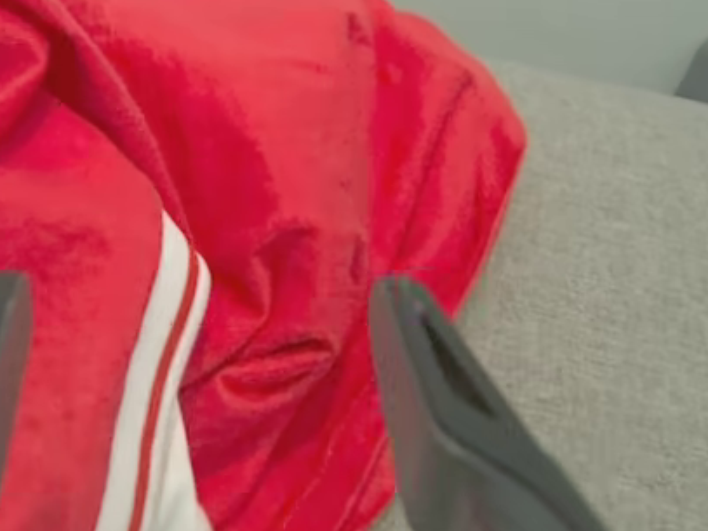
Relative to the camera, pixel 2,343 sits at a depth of 85 mm.
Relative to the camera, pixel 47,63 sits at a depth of 157 mm.
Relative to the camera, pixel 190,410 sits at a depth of 178 mm.
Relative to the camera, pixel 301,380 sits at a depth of 188 mm.
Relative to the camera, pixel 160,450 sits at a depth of 152 mm.
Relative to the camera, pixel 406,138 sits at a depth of 245 mm.
